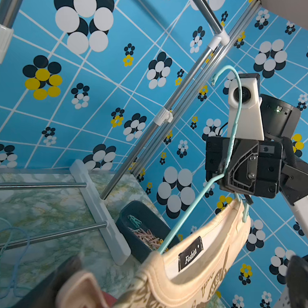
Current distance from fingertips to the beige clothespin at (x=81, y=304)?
roughly 43 mm
